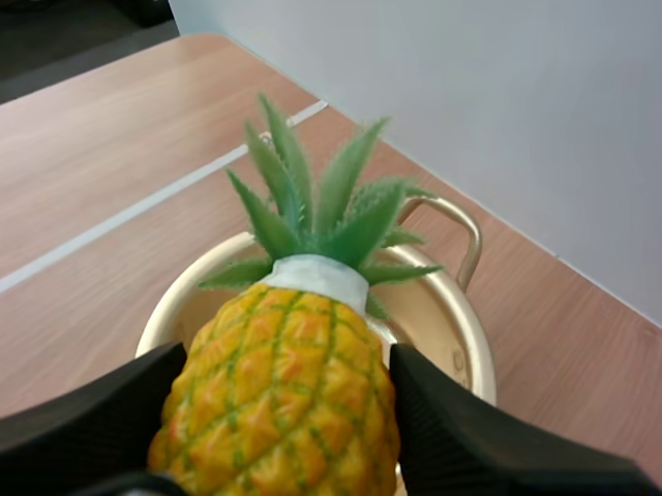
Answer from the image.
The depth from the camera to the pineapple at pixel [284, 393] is 0.079 m.
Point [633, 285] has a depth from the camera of 0.270 m.
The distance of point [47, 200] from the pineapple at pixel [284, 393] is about 0.348 m.
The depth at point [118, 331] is 0.267 m.
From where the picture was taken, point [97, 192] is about 0.337 m away.
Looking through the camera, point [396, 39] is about 0.299 m away.
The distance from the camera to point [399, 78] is 0.320 m.
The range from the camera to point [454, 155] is 0.325 m.
